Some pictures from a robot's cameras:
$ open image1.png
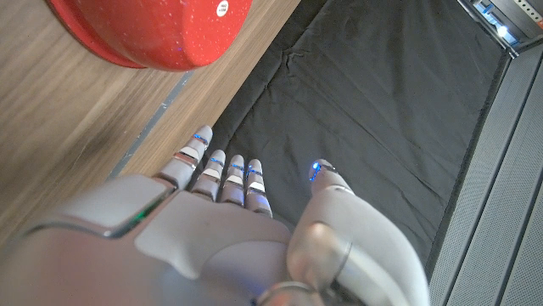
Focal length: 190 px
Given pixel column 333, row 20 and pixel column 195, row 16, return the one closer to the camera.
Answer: pixel column 195, row 16
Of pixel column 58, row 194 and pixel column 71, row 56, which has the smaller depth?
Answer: pixel column 71, row 56
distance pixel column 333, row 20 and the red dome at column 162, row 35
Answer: roughly 0.724 metres
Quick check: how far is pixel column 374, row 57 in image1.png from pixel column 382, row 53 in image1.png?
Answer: roughly 0.045 metres
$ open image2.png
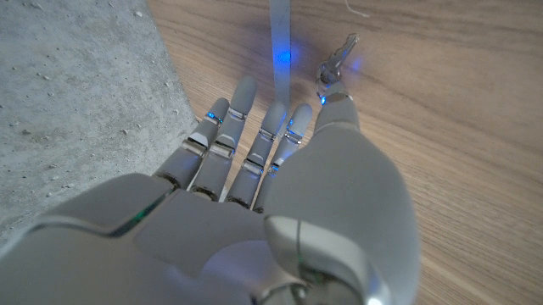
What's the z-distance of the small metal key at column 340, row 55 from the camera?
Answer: roughly 0.132 metres
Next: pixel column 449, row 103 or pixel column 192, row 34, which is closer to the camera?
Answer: pixel column 449, row 103
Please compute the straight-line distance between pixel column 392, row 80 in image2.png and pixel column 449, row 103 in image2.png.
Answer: roughly 0.033 metres
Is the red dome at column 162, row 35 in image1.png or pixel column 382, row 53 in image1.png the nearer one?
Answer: the red dome at column 162, row 35 in image1.png
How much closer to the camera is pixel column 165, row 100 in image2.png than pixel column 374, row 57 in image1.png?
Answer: 0.358 metres
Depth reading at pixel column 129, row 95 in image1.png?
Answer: roughly 0.181 metres
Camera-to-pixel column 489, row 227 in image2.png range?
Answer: roughly 0.137 metres
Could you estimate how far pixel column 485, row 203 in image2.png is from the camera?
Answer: roughly 0.130 metres
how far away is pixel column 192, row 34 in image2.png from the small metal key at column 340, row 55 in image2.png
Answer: roughly 0.184 metres
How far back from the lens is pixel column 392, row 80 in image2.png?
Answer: roughly 0.121 metres
